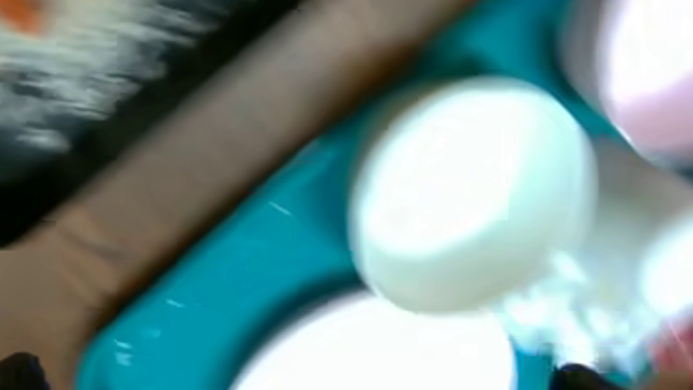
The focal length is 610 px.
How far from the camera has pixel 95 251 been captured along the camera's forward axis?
0.279 m

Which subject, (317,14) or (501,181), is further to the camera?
(501,181)

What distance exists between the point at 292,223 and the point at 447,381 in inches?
6.34

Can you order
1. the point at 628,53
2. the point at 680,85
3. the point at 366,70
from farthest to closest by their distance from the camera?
the point at 680,85
the point at 628,53
the point at 366,70

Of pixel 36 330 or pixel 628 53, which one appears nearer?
pixel 36 330

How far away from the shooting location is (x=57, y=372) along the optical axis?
0.984 ft

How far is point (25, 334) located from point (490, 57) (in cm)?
26.2

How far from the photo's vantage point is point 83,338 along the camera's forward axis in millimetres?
297

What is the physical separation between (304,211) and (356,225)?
4.5cm

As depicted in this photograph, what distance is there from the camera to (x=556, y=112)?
10.81 inches

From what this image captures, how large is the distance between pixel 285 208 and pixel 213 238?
38 millimetres

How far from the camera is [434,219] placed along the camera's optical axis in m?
0.329

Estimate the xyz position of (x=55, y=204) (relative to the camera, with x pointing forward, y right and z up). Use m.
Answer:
(0.238, -0.117, -0.004)

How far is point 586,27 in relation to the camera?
291mm

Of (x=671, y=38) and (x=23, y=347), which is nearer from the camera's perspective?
(x=23, y=347)

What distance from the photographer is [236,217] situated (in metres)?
0.295

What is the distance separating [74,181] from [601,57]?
23.8cm

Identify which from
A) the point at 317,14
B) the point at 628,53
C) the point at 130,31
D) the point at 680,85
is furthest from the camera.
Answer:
the point at 680,85

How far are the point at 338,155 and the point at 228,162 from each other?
2.08 inches

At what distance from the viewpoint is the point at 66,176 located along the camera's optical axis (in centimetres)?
24.4

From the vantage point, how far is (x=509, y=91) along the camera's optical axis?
0.272 meters

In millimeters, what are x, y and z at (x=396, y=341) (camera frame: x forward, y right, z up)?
(364, 28, -85)

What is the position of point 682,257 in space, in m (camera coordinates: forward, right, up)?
(0.293, 0.154, -0.028)
